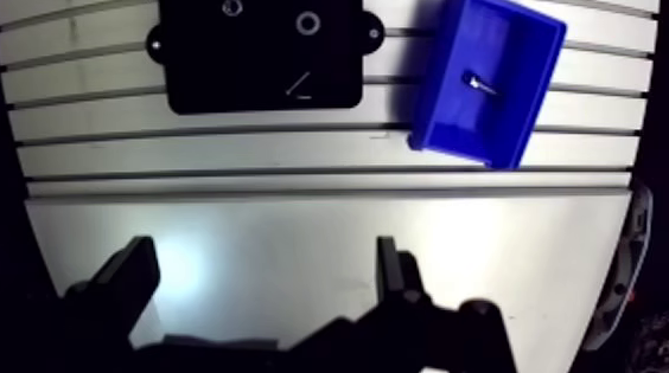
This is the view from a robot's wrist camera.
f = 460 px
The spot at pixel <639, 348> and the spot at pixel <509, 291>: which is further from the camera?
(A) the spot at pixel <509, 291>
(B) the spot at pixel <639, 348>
B
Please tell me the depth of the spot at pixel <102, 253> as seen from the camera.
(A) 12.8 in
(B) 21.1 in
B
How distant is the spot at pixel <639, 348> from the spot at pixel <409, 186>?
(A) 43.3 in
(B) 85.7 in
B
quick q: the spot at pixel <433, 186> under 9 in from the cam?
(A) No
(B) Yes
A
